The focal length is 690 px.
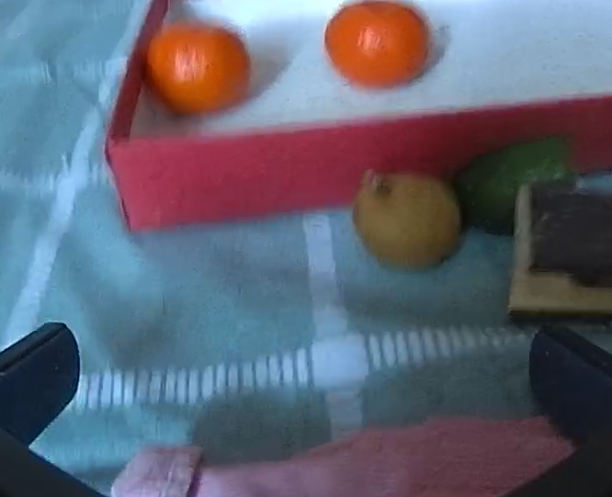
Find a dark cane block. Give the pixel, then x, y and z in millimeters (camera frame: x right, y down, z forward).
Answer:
[586,253], at (67, 2, 155)

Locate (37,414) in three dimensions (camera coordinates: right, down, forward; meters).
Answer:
(-0.051, 0.033, 0.122)

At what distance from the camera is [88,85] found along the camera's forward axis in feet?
1.049

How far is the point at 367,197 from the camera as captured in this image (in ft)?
0.630

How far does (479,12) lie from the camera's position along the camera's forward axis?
0.340m

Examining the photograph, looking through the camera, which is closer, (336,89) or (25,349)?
(25,349)

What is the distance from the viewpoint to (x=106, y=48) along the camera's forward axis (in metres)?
0.356

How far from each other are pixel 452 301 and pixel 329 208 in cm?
5.5

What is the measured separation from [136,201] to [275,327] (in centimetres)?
6.5

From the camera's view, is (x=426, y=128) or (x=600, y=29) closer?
(x=426, y=128)

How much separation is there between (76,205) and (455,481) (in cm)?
17.0

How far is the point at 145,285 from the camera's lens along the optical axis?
20.1 centimetres

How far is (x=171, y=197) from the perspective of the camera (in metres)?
0.212

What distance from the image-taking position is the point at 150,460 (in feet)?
0.432

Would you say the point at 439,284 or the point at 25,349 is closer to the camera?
the point at 25,349

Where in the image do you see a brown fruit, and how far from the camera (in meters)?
(407, 220), 0.185 meters

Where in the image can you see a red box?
(416,156)

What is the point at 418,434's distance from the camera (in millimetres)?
136

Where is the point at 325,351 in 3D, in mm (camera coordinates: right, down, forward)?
(5, 26, 175)
